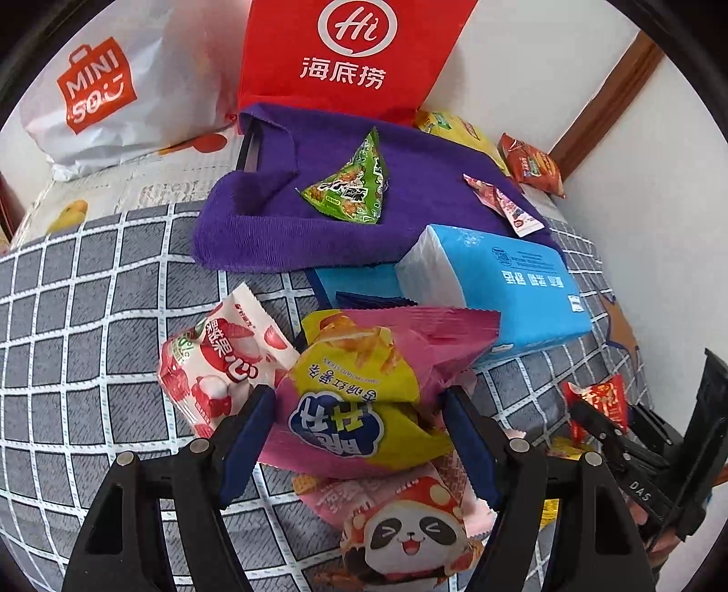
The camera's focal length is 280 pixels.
> Depth estimate for the pink-and-yellow bag at 364,401, please. (in cm)
About 9.5 centimetres
> Depth estimate for the surface at 458,272, please. (in cm)
About 14.7 centimetres
> Depth estimate for the surface at 584,248, please. (in cm)
About 39.2 centimetres
> Depth estimate for the surface at 421,223, please. (in cm)
About 24.2 centimetres
